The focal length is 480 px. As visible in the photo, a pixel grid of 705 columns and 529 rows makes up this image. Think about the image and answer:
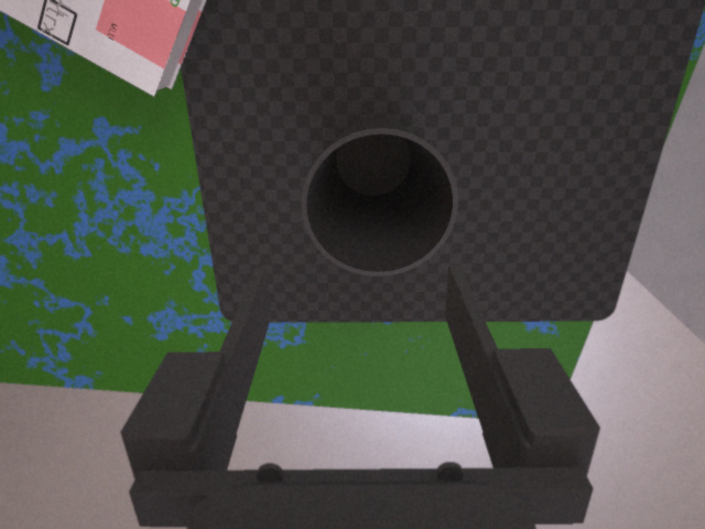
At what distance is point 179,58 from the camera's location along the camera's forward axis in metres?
0.327

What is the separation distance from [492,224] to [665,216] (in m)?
0.559

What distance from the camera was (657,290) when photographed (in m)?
0.783

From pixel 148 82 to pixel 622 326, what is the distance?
3.924 ft

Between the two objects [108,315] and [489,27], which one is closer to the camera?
[489,27]

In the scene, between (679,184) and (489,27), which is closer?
(489,27)

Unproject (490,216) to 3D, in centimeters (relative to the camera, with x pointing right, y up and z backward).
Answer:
(11.1, 3.9, -38.3)

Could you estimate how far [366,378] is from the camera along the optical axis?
0.463 metres

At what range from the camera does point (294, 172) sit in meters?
0.367

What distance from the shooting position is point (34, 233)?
15.46 inches

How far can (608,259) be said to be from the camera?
0.400 metres

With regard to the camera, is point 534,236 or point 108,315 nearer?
point 534,236

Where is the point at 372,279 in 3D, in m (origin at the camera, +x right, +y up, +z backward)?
(0.018, -0.013, -0.410)

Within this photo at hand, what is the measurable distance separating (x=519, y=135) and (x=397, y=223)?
0.117m

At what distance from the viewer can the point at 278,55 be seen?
329mm

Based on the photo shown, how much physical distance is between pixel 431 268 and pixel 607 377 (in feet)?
3.483

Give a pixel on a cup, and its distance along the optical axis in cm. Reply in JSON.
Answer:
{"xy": [379, 200], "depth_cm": 36.4}

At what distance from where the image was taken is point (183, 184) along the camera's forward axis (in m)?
0.373
